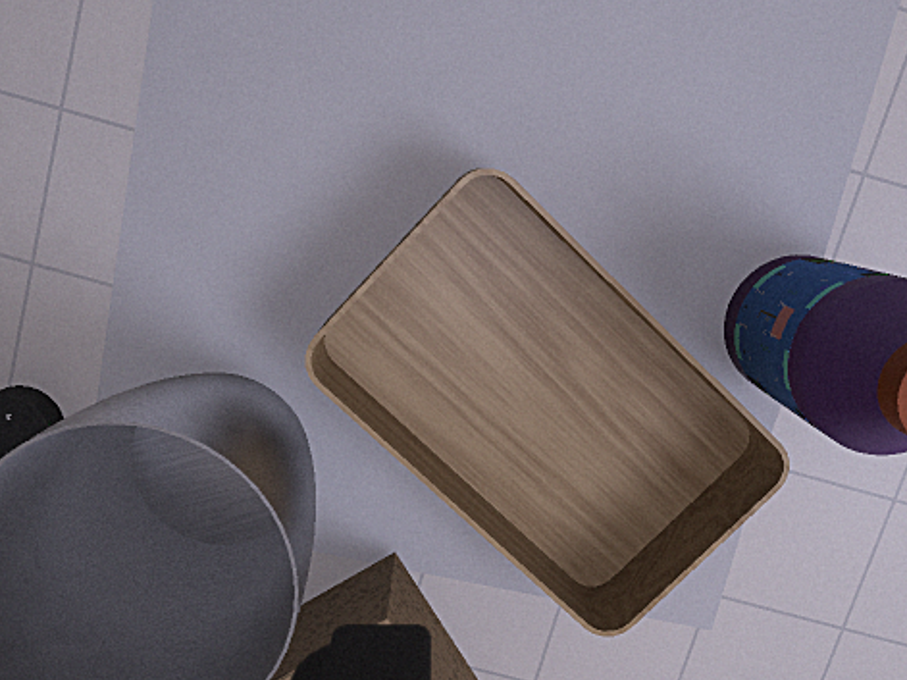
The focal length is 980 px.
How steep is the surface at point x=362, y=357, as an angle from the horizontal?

0 deg.

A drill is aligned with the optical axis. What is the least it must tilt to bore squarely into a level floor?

10 deg.

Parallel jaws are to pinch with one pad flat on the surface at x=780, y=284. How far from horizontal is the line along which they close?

0 deg.

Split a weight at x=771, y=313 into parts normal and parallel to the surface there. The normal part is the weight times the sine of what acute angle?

0 deg.

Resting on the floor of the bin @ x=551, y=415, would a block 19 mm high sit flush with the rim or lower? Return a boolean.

True

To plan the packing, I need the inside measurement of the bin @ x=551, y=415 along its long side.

156 mm.

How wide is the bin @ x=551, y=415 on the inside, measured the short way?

96 mm.

